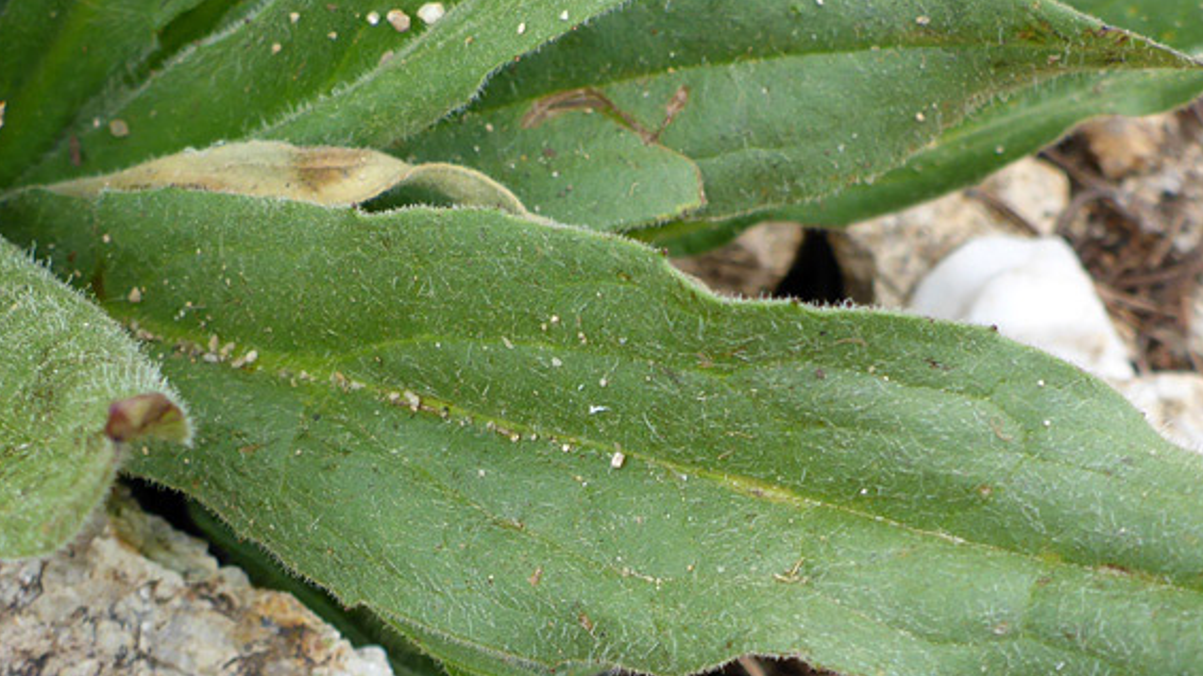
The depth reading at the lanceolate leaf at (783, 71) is 11.5 cm.
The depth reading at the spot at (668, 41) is 11.7 cm.
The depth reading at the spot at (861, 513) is 9.6 cm.
